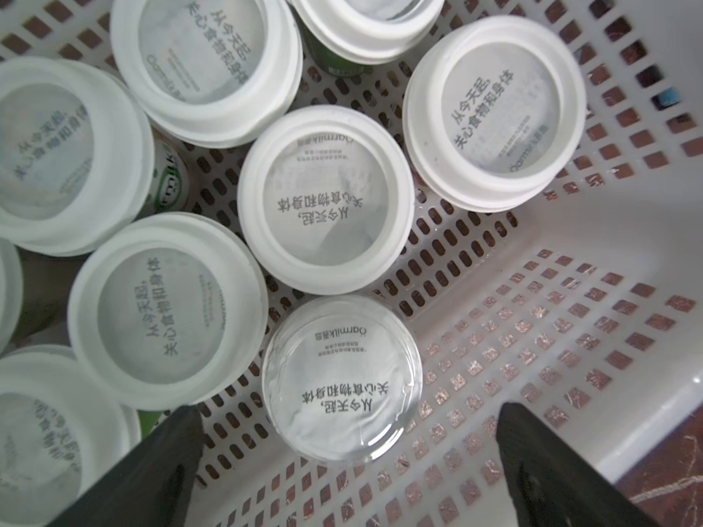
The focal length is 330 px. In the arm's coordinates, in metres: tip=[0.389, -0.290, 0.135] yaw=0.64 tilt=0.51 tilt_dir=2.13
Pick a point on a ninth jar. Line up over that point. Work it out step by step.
Ninth jar: pixel (339, 379)
Where the gripper would land: (344, 355)
Error right in the image ≈ -0.001 m
Error up in the image ≈ -0.010 m
Image right, in the arm's axes = (cos(yaw), sin(yaw)) = (cos(0.64), sin(0.64)) = (0.802, 0.597)
Image up, in the arm's axes = (-sin(yaw), cos(yaw)) = (-0.597, 0.802)
Move = error right * image right + error up * image up = -0.001 * (0.802, 0.597) + (-0.010) * (-0.597, 0.802) = (0.005, -0.009) m
Goal = tip + move = (0.389, -0.290) + (0.005, -0.009) = (0.394, -0.299) m
Distance to move = sqrt(0.005^2 + (-0.009)^2) = 0.010 m
Already lined up (within 0.02 m)? 0.010 < 0.02, so yes
